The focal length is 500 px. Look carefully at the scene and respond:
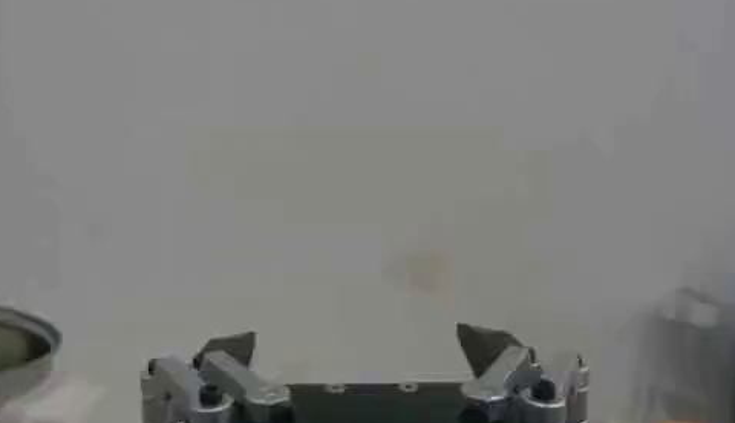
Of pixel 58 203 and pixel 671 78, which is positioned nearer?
pixel 58 203

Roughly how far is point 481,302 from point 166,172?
469 mm

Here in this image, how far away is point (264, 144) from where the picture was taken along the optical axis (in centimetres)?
67.5

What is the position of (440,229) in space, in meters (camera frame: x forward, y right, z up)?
(0.699, 0.099, -0.024)

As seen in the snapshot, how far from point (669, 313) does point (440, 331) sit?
0.32 m

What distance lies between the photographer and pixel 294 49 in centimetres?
67.8

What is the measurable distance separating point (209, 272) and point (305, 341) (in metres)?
0.16

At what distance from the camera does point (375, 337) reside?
27.05 inches

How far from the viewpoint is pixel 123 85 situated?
2.154ft

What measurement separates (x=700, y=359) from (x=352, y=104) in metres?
0.61

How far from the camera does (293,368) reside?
67.4 centimetres

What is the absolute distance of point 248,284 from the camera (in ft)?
2.20

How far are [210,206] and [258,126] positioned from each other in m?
0.13

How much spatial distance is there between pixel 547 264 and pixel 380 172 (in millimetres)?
269

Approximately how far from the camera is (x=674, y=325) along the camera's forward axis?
0.72m

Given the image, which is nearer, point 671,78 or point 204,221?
point 204,221

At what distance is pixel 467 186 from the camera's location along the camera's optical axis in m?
0.70

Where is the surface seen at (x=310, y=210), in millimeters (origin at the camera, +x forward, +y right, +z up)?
(680, -80, 1)

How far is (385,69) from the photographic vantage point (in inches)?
27.23

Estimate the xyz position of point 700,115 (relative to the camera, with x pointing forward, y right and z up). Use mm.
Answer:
(750, 481, 138)

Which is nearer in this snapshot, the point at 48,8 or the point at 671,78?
the point at 48,8
